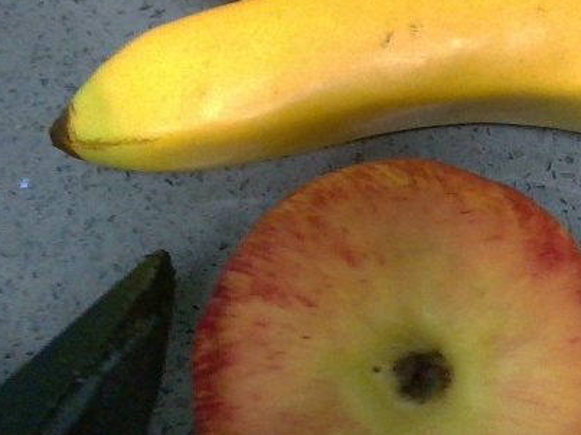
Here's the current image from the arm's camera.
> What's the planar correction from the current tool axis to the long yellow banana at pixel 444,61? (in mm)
Right 15 mm, then up 25 mm.
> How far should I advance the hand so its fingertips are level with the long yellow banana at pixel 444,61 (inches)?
1.2 in.
